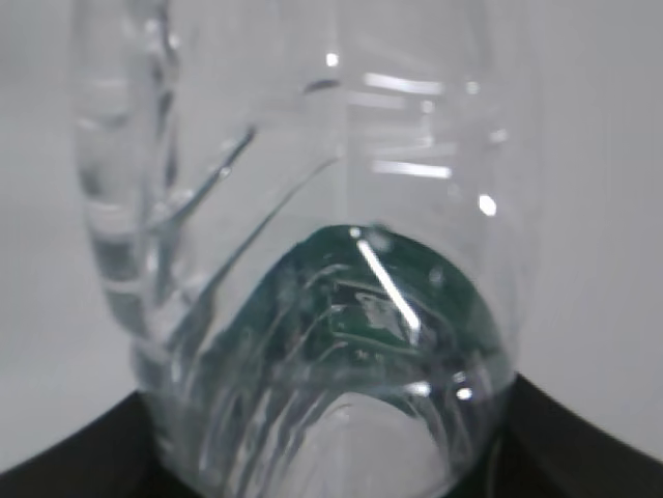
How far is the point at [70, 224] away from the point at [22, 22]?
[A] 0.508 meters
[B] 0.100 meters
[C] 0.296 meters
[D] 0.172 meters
B
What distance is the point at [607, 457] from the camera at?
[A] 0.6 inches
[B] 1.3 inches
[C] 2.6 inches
C
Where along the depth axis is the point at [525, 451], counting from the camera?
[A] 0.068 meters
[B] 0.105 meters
A
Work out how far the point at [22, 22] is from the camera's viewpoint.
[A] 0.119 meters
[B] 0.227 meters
B
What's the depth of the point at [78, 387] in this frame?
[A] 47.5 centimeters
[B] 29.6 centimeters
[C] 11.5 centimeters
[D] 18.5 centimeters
B
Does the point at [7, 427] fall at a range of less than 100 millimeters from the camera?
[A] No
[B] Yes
A
